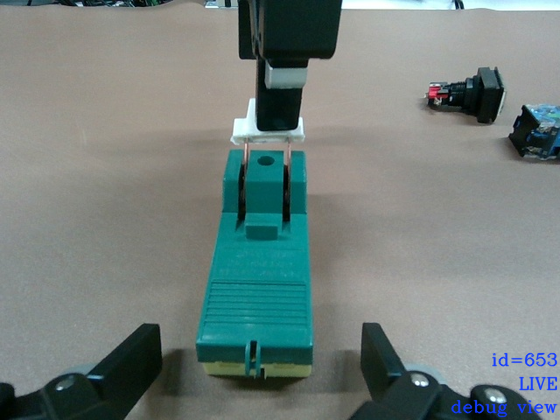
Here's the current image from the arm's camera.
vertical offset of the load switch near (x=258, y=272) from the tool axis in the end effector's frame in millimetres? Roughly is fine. 39 up
